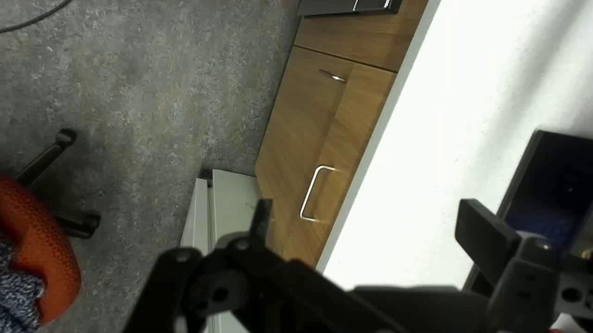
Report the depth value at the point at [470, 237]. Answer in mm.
146 mm
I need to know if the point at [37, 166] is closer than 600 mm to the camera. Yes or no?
no
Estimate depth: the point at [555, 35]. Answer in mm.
431 mm
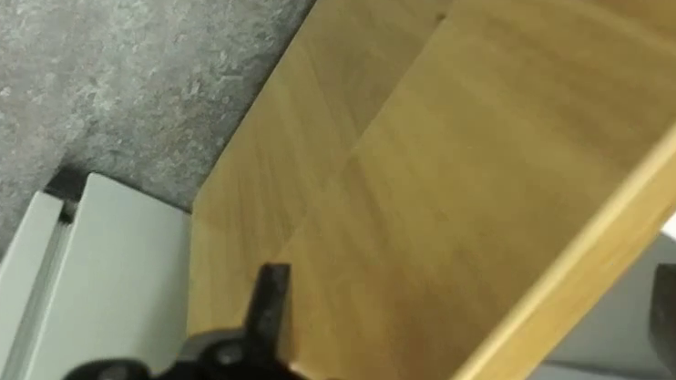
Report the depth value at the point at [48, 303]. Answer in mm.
734 mm
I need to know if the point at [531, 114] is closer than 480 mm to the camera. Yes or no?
yes
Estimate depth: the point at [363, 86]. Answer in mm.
561 mm
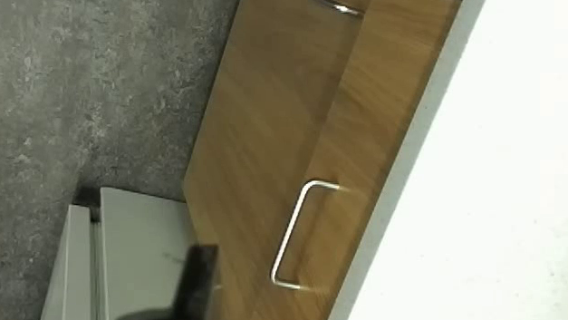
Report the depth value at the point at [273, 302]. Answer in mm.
640 mm
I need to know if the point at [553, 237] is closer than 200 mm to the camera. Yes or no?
no
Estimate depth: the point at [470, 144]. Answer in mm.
461 mm
